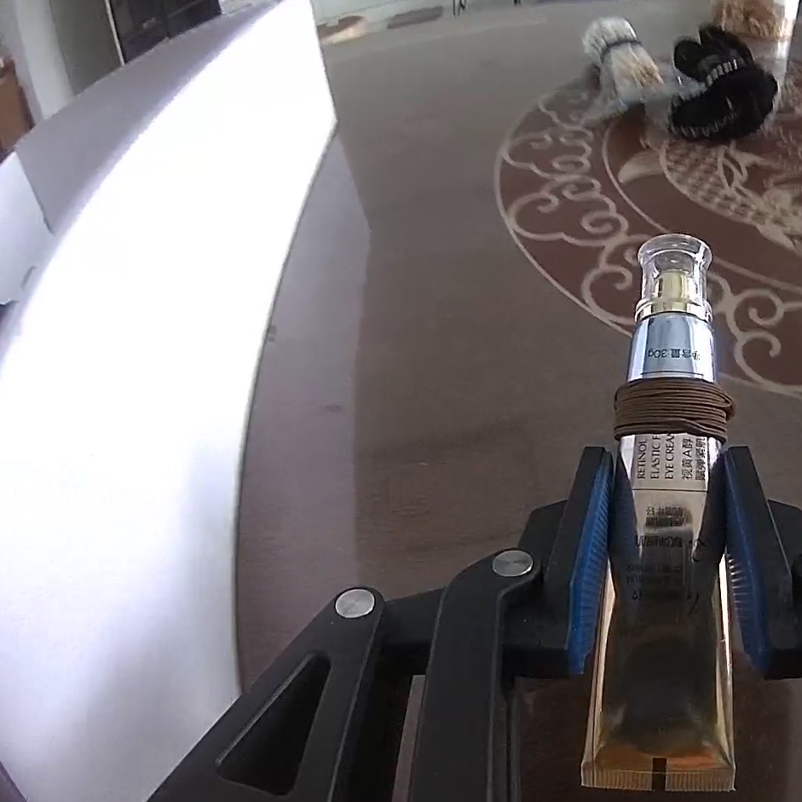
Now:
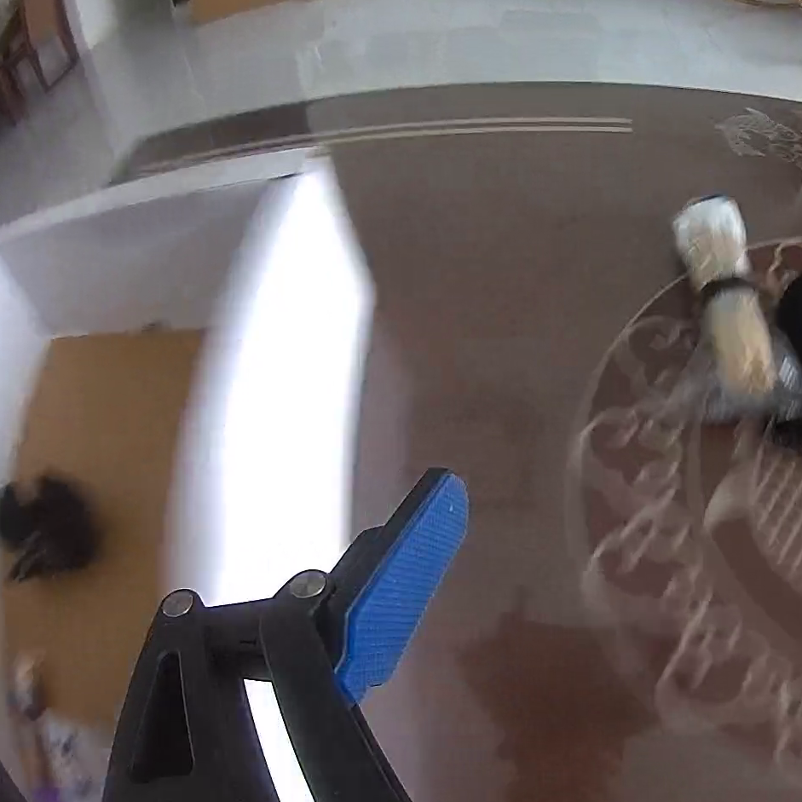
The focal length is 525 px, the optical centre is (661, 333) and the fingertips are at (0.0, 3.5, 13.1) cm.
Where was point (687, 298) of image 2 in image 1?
[594, 82]
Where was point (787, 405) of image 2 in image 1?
[676, 95]
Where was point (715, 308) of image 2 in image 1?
[609, 56]
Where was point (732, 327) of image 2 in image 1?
[621, 60]
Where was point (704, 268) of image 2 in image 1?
[602, 45]
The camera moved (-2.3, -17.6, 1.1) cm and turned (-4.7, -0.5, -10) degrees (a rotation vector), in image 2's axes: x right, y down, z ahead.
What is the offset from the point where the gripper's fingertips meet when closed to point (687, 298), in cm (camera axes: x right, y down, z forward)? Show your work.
In image 1: (594, 82)
Lens distortion: too large to triangulate
Depth ≈ 29.0 cm
Right of the camera = (x − centre x) × depth / focal length = (687 − 661) × 29.0 / 525 = 1.4 cm
Down from the camera = (y − centre y) × depth / focal length = (298 − 333) × 29.0 / 525 = -1.9 cm
Offset = (right, down, depth) − fingertips = (1.4, -1.9, 29.0) − (0.0, 3.5, 13.1) = (1.4, -5.4, 15.9) cm
Between the fingers? no
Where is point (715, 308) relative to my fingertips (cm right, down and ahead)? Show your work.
In image 1: (609, 56)
Lens distortion: too large to triangulate
Depth ≈ 25.1 cm
Right of the camera = (x − centre x) × depth / focal length = (715 − 661) × 25.1 / 525 = 2.6 cm
Down from the camera = (y − centre y) × depth / focal length = (308 − 333) × 25.1 / 525 = -1.2 cm
Offset = (right, down, depth) − fingertips = (2.6, -1.2, 25.1) − (0.0, 3.5, 13.1) = (2.6, -4.7, 12.0) cm
Between the fingers? no
